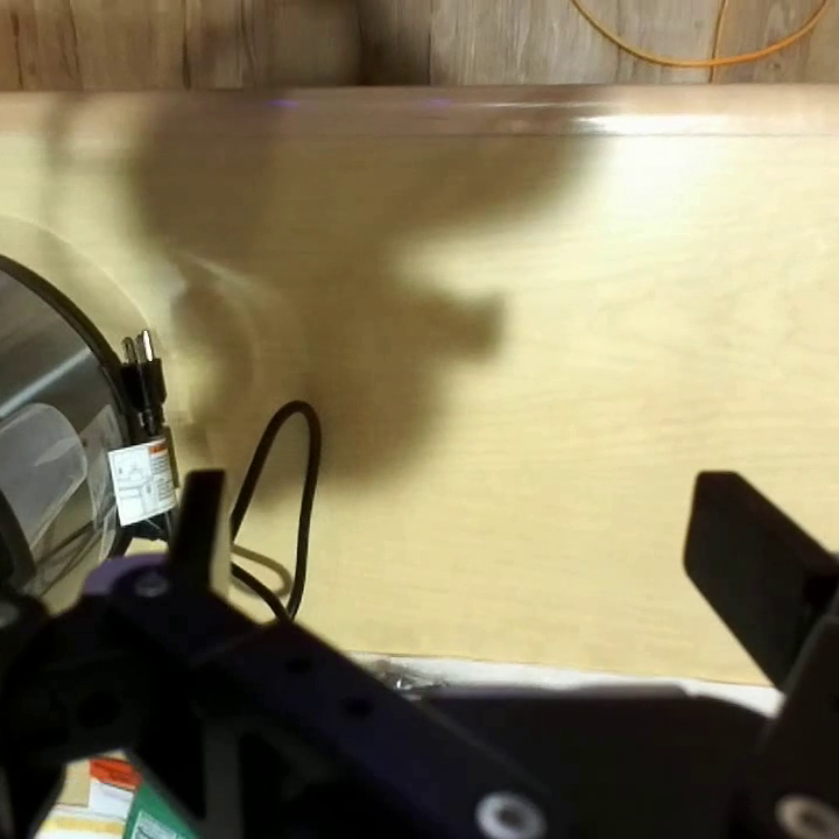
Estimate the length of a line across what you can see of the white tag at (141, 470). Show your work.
Real span ≈ 4.6 cm
Opposite edges: (137, 445), (150, 517)
Apparent span = √((150 − 137)² + (517 − 445)²) = 73 px
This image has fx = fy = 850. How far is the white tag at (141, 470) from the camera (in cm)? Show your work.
Distance from the camera = focal length × real span / apparent span = 850 × 4.6 / 73 = 53.6 cm
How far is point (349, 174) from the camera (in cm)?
50.7
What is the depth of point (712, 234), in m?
0.483
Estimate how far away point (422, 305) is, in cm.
52.9
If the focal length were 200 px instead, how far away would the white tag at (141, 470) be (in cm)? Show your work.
Distance from the camera = focal length × real span / apparent span = 200 × 4.6 / 73 = 12.6 cm
